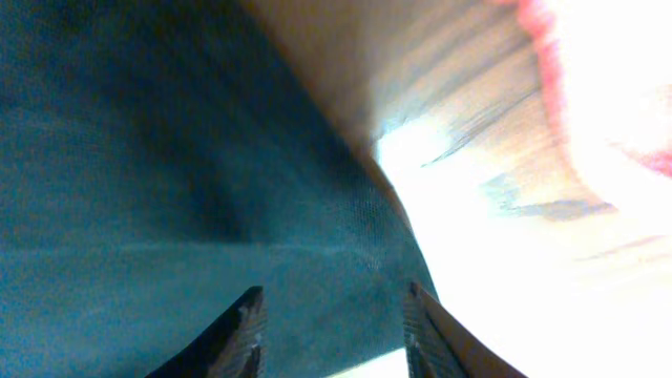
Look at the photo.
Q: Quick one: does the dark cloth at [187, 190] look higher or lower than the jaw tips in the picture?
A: higher
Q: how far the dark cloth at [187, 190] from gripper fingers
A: 0.061 m
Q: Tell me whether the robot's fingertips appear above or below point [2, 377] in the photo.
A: above
